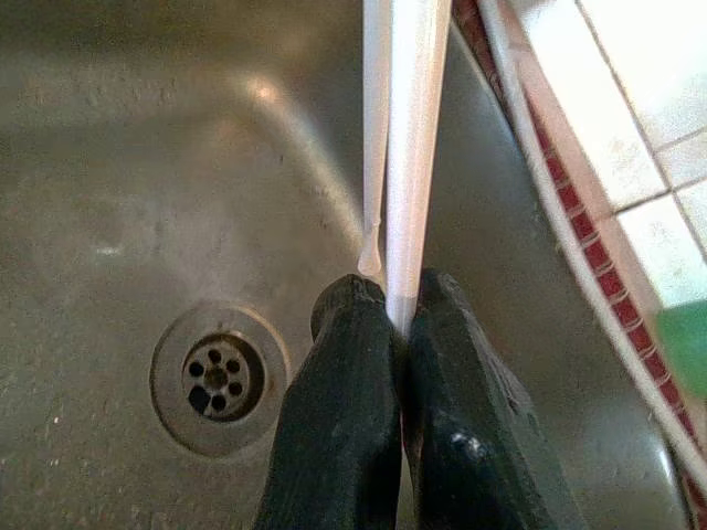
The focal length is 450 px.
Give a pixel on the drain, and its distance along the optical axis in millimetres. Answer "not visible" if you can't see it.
(217, 378), 257 mm
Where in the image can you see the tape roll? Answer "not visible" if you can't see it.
not visible
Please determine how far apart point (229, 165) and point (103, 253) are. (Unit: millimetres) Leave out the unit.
98
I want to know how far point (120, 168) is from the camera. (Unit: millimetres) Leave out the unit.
247
